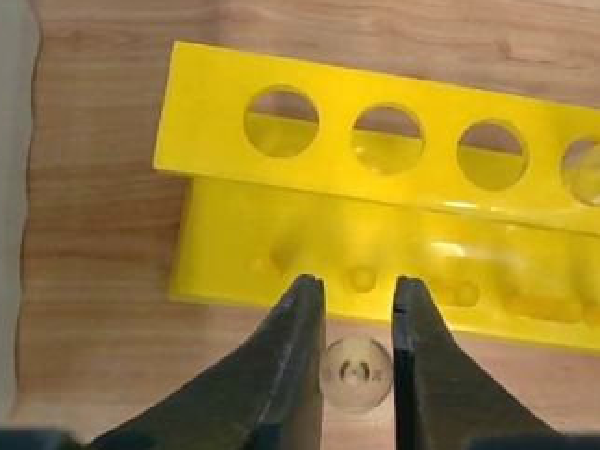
Which is the far one, the spot at pixel [295, 8] or the spot at pixel [197, 152]?
Answer: spot at pixel [295, 8]
what is distance of the spot at pixel [180, 182] to the camera
[millimetres] Digits only.
Answer: 325
At what distance from the camera does the spot at pixel [417, 234] appear? [millimetres] Digits only.
Answer: 308
I need the actual distance from the spot at pixel [180, 182] to the spot at pixel [197, 152], not the on-screen one. [millimetres] Digits only.
Answer: 94
How far back from the lens is the spot at pixel [258, 280]? [millimetres] Digits only.
Answer: 310
the depth at the spot at pixel [506, 45]? [millimetres] Digits only.
Answer: 328
